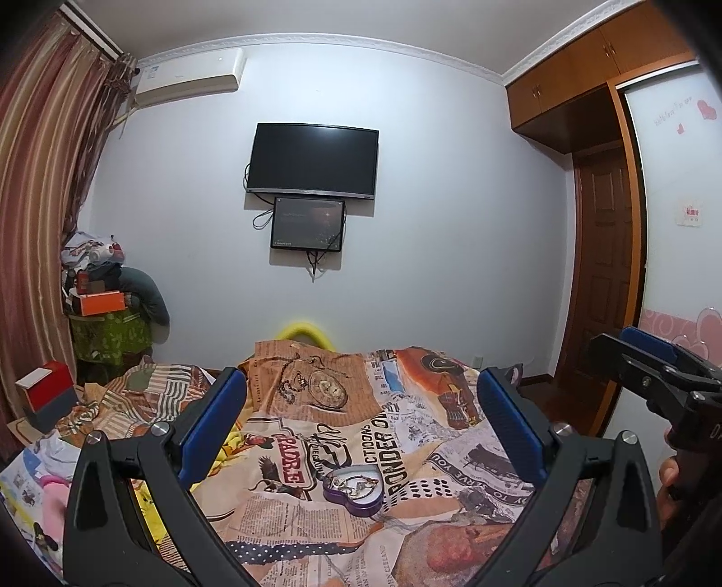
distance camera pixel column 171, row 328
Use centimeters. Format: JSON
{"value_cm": 149}
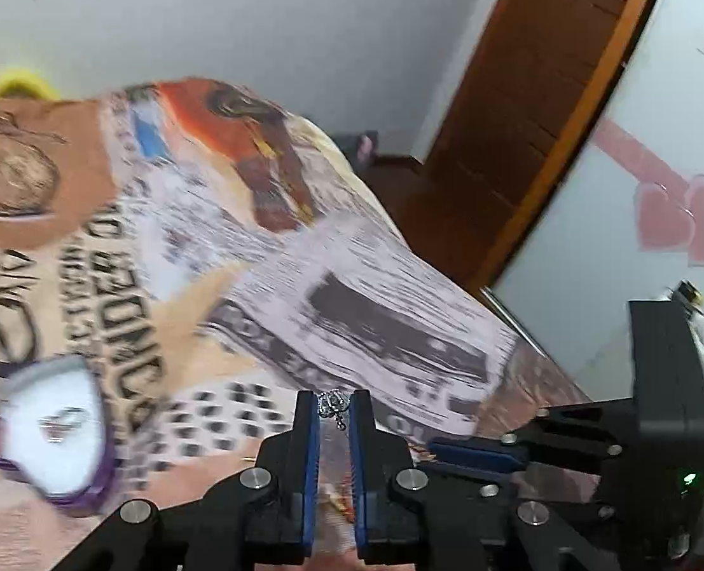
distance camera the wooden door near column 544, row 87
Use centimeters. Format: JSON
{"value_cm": 154}
